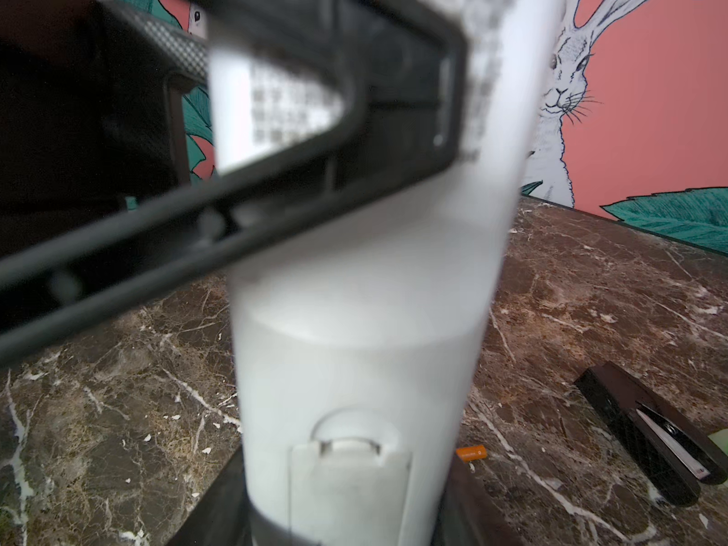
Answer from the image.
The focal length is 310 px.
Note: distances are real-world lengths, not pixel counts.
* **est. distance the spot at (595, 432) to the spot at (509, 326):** 0.12 meters
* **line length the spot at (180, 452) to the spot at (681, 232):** 0.70 meters
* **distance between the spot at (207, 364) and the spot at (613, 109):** 0.61 meters
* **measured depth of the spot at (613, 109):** 0.44 meters
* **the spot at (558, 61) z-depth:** 0.44 meters
